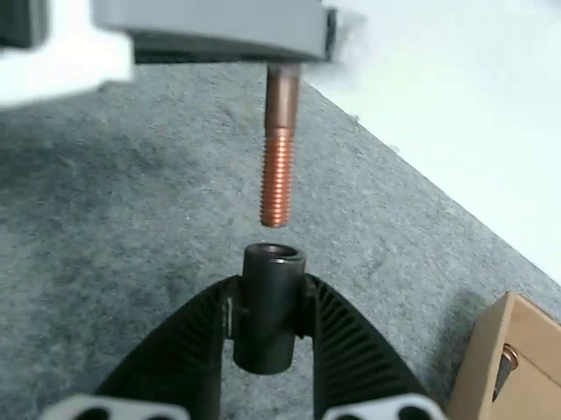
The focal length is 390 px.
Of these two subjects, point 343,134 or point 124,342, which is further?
point 343,134

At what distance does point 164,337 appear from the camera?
9.4cm

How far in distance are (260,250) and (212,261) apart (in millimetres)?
134

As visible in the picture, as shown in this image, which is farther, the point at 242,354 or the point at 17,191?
the point at 17,191

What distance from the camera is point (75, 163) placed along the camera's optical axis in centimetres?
26.0

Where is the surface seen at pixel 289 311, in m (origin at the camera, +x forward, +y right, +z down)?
(0.121, 0.000, 0.031)

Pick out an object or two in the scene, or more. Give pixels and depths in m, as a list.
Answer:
- copper bolt [278,166]: 0.112 m
- black sleeve [267,324]: 0.119 m

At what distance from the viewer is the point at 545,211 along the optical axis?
39.9 cm

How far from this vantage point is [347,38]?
0.47 m

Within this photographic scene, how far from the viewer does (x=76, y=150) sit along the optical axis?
0.881ft

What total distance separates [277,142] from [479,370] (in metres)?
0.21

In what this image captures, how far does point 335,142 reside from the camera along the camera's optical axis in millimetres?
431

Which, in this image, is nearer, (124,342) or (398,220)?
(124,342)

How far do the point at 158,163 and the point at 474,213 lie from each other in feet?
1.12

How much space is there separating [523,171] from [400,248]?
0.17m

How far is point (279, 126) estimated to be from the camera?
0.363 feet

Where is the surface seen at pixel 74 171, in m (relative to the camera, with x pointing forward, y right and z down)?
(0.255, -0.138, -0.025)

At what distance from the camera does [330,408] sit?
77 millimetres
